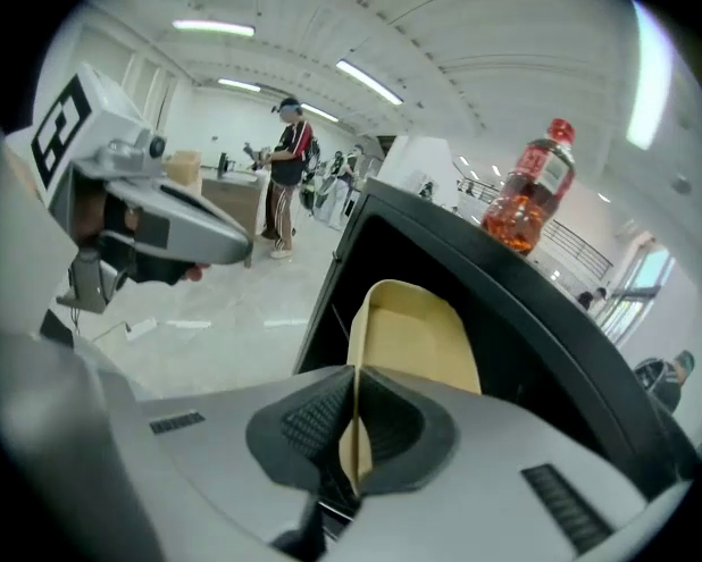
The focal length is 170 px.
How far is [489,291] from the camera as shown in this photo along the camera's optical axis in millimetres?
85

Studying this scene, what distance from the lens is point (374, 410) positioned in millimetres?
86

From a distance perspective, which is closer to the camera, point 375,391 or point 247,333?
point 375,391

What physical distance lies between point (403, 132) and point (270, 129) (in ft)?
9.340

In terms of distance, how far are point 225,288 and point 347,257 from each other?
1.533m

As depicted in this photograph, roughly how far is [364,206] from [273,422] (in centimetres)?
20.6

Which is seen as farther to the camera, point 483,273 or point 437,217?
point 437,217

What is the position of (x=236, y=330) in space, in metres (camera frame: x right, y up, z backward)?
(-0.813, -0.355, -1.073)

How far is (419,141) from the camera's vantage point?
274.9 cm

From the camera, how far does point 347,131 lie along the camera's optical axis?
366.6cm

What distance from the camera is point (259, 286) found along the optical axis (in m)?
1.475

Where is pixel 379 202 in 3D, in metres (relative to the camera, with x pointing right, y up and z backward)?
(0.030, 0.083, -0.171)

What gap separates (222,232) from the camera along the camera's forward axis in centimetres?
8.9

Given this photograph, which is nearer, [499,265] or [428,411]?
[428,411]

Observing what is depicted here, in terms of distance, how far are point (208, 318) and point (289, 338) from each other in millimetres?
627

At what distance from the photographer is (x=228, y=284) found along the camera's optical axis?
135.3 centimetres

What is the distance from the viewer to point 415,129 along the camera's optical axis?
8.748 ft

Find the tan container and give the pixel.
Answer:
(416, 332)
